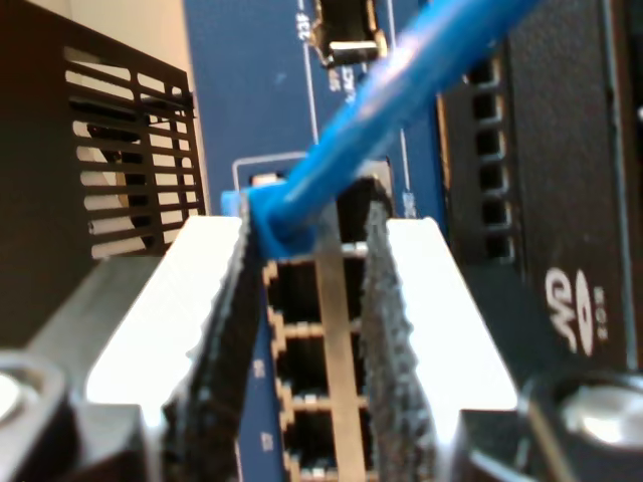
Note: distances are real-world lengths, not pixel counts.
The distance of point <619, 137> from point <0, 341> is about 0.278 m.
The estimated distance from point <346, 34> to point <543, 212> is 0.046 m.
Going straight from point <241, 172> to point <401, 174> covers 0.030 m.
Comparing how far point <619, 137> and point <241, 172> are from the camera, the nearer is point <619, 137>.
